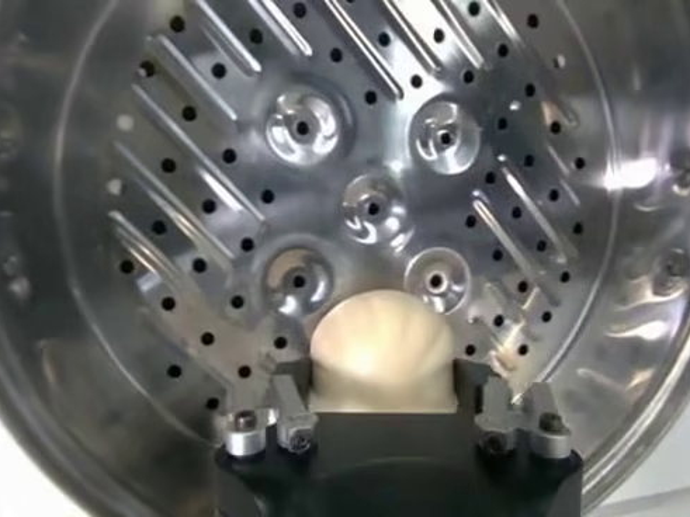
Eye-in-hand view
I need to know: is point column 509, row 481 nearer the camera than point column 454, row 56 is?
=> yes
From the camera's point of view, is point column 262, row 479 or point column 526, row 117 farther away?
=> point column 526, row 117
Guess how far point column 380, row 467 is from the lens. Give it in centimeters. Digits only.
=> 13.5
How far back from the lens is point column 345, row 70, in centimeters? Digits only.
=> 24.4
